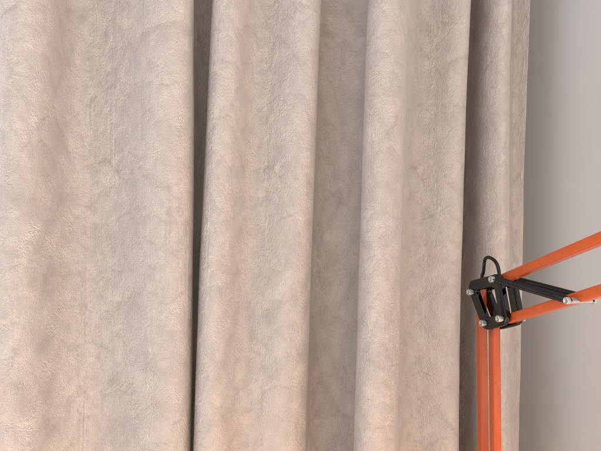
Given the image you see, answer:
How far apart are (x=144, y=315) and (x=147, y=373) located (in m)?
0.06

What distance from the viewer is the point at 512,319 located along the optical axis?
478 millimetres

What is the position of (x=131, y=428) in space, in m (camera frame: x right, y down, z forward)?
(-0.19, 0.23, 0.58)

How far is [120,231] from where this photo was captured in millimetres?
583

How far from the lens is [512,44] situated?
0.67 meters

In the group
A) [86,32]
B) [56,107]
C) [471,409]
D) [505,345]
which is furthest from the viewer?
[471,409]

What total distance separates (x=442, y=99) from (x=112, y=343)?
49 centimetres

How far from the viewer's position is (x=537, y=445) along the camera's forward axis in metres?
0.72

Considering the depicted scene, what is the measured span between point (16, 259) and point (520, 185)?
59 centimetres

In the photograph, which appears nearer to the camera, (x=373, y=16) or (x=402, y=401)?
(x=373, y=16)

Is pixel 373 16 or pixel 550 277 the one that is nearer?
pixel 373 16

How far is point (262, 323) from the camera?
62 centimetres

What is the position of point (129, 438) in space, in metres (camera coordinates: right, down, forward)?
(-0.19, 0.24, 0.58)

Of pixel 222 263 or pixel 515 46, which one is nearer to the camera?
pixel 222 263

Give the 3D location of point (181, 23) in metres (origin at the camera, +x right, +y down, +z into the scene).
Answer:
(-0.13, -0.22, 0.57)

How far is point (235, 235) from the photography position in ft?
1.96

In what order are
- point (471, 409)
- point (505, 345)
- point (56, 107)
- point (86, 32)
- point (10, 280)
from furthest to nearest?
point (471, 409) > point (505, 345) > point (86, 32) > point (56, 107) > point (10, 280)

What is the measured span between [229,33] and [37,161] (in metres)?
0.25

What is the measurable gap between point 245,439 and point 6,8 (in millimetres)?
521

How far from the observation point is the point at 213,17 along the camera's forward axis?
587mm

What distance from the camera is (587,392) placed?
2.08 ft

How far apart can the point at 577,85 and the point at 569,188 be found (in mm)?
131

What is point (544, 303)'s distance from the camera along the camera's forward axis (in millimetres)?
436
